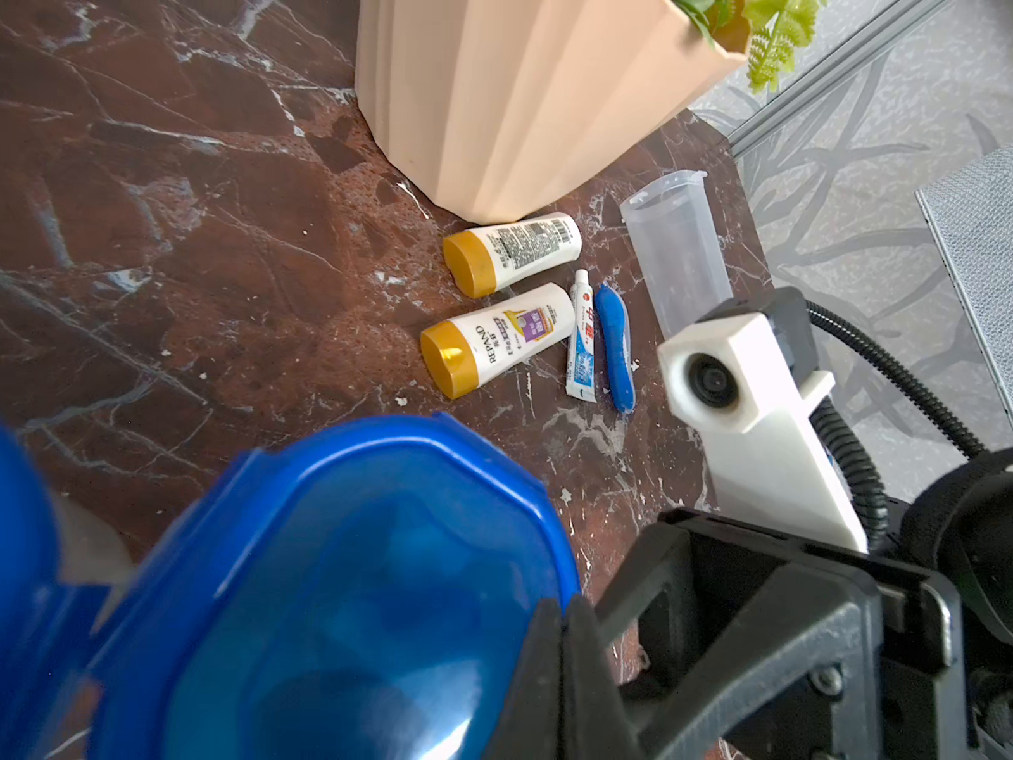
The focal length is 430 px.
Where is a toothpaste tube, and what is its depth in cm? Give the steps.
Location: (578, 386)
Edge pixels: (577, 270), (580, 399)
Span in pixels = √((580 - 577)² + (399 - 270)²) = 129 px
Actual span ≈ 10.5 cm
Distance from the camera = focal length · actual span / span in pixels = 430 · 10.5 / 129 = 35.0 cm
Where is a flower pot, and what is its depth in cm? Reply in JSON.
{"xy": [506, 93], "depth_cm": 20.6}
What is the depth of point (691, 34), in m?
0.178
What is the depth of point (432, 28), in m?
0.199
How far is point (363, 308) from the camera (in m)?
0.245
